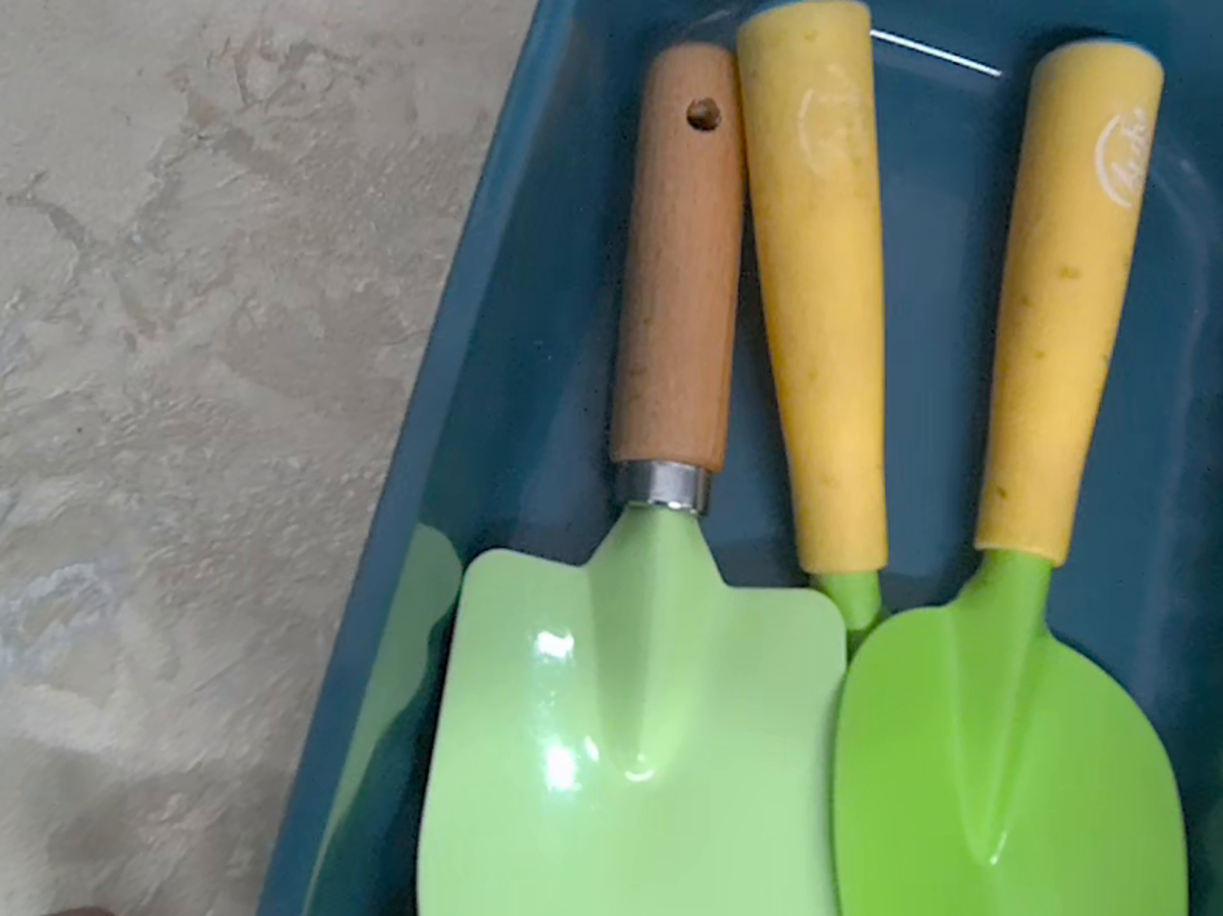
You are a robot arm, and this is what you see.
Determine the physical width of the yellow handle seen at (x=1084, y=163).
1: 11 millimetres
2: 22 millimetres
Answer:
2
How long is the yellow handle seen at (x=1084, y=163), as best you can tell?
1: 416 millimetres
2: 98 millimetres
3: 202 millimetres
4: 47 millimetres
Answer:
2
Give me the depth of the yellow handle seen at (x=1084, y=163).
1: 470 millimetres
2: 205 millimetres
3: 310 millimetres
4: 713 millimetres
Answer:
2
